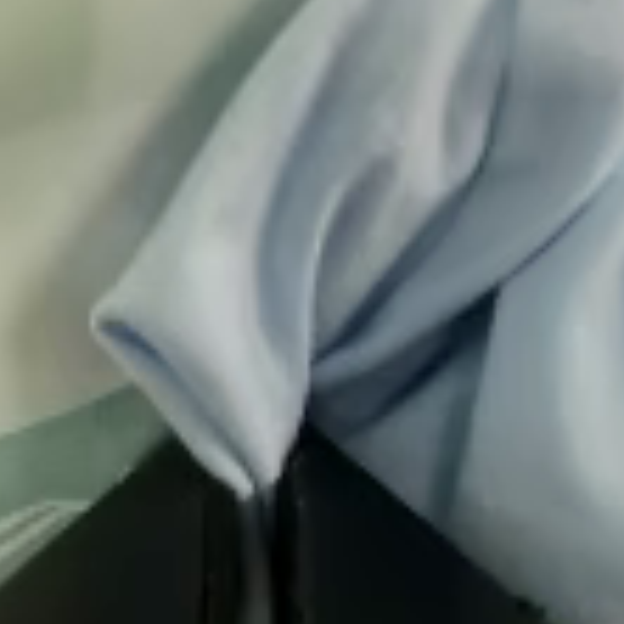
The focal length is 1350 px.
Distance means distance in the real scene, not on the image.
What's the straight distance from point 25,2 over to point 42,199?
0.9 inches.
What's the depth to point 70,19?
5.1 inches.
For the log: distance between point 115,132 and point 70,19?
0.6 inches.
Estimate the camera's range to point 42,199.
5.5 inches.
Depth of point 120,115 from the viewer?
5.4 inches.
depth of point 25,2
4.9 inches.
